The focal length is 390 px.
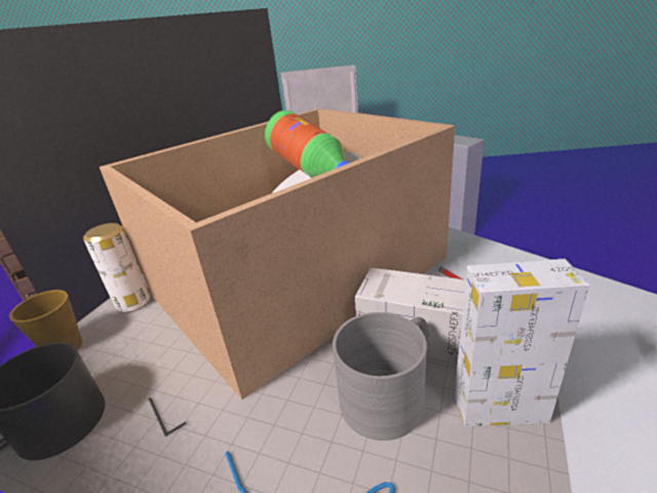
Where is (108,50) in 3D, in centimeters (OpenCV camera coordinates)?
(-41.3, -36.7, 73.6)

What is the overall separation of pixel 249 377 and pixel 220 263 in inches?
6.03

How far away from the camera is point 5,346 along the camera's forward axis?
1693 millimetres

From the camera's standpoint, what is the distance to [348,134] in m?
0.710

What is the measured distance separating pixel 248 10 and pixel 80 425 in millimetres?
866

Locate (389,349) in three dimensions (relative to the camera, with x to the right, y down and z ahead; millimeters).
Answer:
(69, 117, 445)

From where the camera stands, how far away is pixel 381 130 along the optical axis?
64.8 cm

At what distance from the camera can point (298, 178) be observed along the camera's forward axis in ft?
2.293

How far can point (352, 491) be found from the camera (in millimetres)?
352

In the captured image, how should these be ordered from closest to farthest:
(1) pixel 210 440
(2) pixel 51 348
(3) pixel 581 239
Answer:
(1) pixel 210 440, (2) pixel 51 348, (3) pixel 581 239

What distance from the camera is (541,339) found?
0.334m

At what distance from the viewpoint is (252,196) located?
0.711 meters

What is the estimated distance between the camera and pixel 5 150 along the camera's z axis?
2.243 ft

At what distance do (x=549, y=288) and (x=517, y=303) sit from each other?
26 mm

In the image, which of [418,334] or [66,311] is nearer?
[418,334]

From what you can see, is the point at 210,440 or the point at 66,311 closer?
the point at 210,440

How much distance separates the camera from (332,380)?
0.462 m

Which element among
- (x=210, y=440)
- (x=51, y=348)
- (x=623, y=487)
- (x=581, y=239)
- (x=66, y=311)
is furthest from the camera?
(x=581, y=239)

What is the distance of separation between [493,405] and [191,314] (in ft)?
1.130

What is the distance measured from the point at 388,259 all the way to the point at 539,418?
256mm

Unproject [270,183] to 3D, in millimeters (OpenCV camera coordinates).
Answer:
(-108, -117, 728)

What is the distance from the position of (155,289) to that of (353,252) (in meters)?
0.315

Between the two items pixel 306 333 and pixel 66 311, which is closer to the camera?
pixel 306 333
